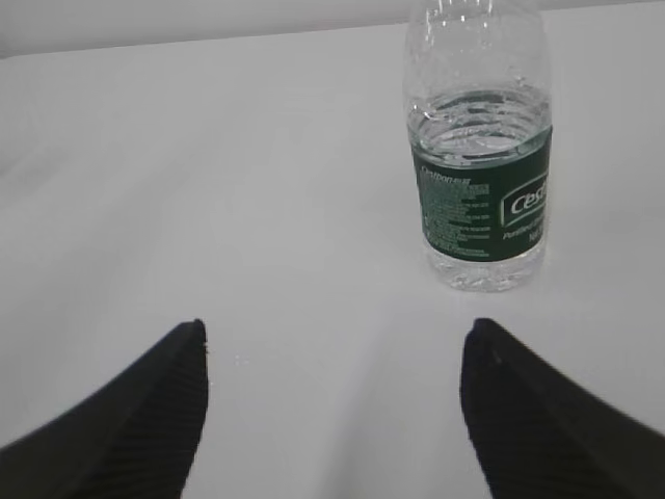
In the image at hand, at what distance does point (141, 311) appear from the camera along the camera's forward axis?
30.3cm

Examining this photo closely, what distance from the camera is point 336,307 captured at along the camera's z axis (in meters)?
0.27

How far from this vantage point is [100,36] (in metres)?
0.69

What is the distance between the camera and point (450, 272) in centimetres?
25.4

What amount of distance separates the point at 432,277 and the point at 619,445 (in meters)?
0.20

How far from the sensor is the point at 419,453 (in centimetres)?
20.6

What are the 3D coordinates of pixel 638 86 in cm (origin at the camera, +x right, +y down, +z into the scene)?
(21.4, -10.1, 36.2)

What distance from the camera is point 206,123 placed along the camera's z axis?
47.2cm

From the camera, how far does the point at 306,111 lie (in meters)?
0.45

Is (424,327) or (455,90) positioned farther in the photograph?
(424,327)

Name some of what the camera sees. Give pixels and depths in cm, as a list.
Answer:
- bottle [480, 156]: 20.4 cm

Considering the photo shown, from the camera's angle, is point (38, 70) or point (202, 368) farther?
point (38, 70)

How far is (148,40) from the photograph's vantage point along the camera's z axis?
672 mm

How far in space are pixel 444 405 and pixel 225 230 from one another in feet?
0.62

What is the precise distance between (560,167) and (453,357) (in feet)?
0.50

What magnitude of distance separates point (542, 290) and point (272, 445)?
0.482ft

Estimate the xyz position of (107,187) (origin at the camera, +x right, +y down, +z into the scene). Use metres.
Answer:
(-0.185, -0.035, 0.418)

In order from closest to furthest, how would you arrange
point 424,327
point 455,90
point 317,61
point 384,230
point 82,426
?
point 82,426 → point 455,90 → point 424,327 → point 384,230 → point 317,61
